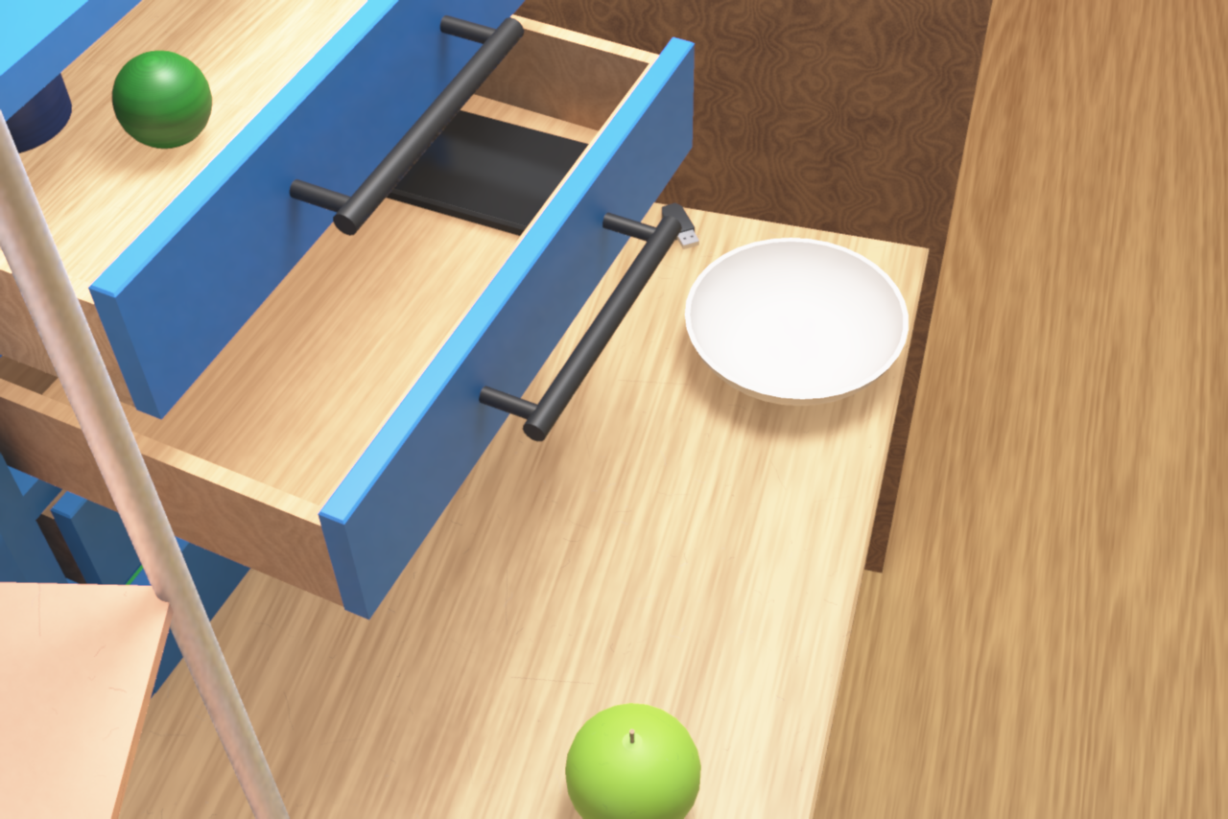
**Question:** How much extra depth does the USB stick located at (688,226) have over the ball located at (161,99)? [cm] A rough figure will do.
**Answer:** Approximately 40 centimetres.

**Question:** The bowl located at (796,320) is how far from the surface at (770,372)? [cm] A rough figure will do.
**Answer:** 5 centimetres

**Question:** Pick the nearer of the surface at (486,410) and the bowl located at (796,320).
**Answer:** That would be the surface at (486,410).

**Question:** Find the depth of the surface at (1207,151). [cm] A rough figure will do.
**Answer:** Roughly 231 centimetres from the viewpoint.

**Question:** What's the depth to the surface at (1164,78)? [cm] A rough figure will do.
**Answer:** It's 243 centimetres away.

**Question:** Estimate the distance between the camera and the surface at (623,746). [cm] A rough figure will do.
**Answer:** I'd say 75 centimetres.

